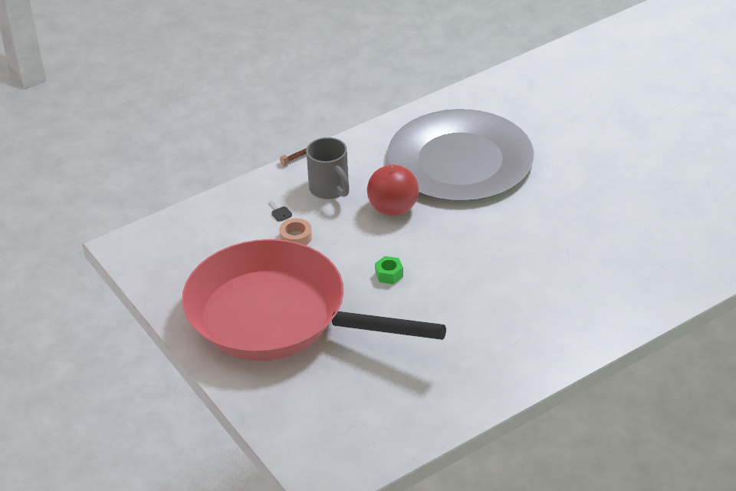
point (402, 20) depth (from camera): 13.7 feet
range to the plate at (462, 153): 8.5 feet
the key at (280, 212) camera depth: 8.2 feet
